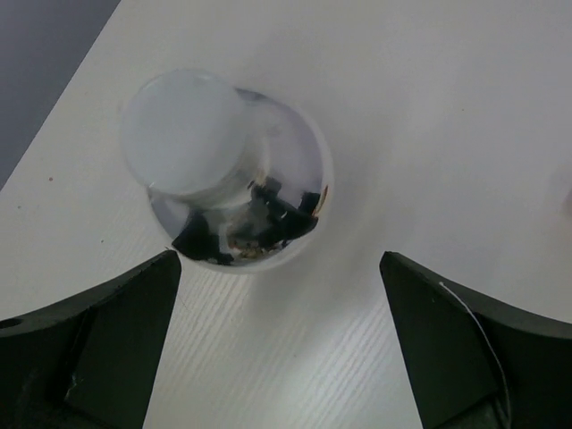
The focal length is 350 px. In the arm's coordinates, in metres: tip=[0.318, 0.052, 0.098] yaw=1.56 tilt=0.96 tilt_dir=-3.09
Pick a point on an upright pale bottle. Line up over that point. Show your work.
Upright pale bottle: at (188, 135)
Spot straight below the gripper: (282, 262)
Gap right in the picture ~ -0.014 m
Gap up in the picture ~ 0.032 m
Picture right, in the arm's axes = (cos(yaw), sin(yaw)) = (cos(1.56), sin(1.56)) = (0.011, 1.000)
Picture up, in the arm's axes = (-sin(yaw), cos(yaw)) = (-1.000, 0.011)
Move = gap right * picture right + gap up * picture up = -0.014 * (0.011, 1.000) + 0.032 * (-1.000, 0.011) = (-0.032, -0.014) m
Target = tip + move = (0.318, 0.052) + (-0.032, -0.014) = (0.286, 0.038) m
Length of the move = sqrt((-0.032)**2 + (-0.014)**2) = 0.035 m
Lined up to begin with (within 0.02 m)? 0.035 >= 0.02, so no
